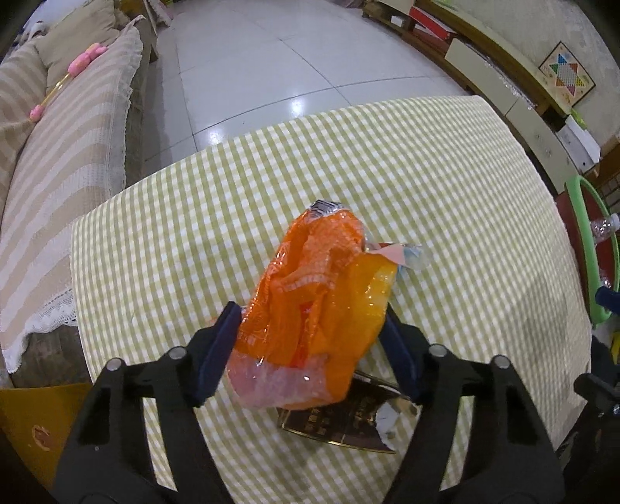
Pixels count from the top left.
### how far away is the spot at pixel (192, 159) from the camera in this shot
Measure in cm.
About 17.9cm from the camera.

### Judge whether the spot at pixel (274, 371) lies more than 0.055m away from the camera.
yes

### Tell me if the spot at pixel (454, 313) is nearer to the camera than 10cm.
no

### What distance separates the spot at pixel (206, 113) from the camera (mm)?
Depth: 770mm.

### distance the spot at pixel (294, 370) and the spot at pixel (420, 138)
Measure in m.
Approximately 0.213m.

